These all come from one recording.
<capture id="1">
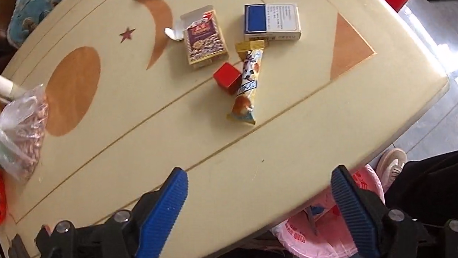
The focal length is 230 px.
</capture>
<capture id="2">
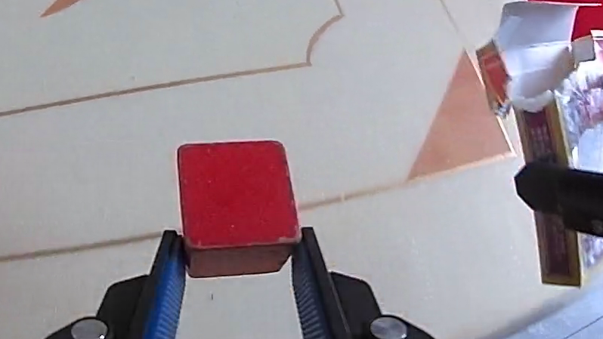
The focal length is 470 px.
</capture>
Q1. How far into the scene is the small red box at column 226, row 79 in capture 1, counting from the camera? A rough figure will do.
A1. 12 inches

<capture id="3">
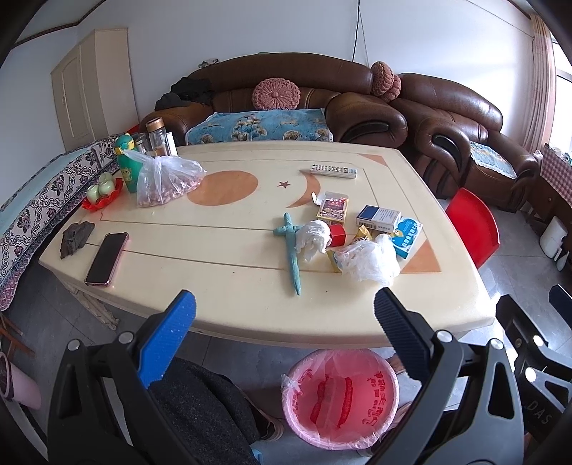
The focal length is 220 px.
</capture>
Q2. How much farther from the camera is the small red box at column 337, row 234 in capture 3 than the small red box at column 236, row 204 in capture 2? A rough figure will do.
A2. 12 inches

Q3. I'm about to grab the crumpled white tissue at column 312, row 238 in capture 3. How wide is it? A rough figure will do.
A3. 3 inches

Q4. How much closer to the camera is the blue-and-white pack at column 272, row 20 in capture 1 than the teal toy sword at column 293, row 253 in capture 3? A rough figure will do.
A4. 3 inches

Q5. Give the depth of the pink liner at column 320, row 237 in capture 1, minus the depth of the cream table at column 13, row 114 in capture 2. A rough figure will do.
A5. 10 inches

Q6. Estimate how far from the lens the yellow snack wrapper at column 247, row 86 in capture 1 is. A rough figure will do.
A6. 12 inches

